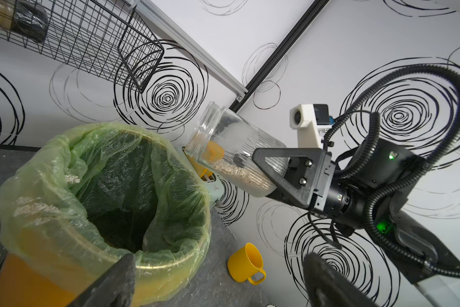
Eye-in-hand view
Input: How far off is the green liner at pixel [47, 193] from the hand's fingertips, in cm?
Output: 16.5cm
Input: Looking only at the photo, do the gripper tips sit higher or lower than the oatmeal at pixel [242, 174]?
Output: Lower
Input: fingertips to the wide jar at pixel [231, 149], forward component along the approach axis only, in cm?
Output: 13.3cm
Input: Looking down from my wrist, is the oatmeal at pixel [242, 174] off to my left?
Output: No
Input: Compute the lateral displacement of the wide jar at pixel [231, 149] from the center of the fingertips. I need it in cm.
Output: 1.5cm to the right
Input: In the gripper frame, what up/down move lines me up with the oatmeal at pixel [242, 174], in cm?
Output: 3.2cm down
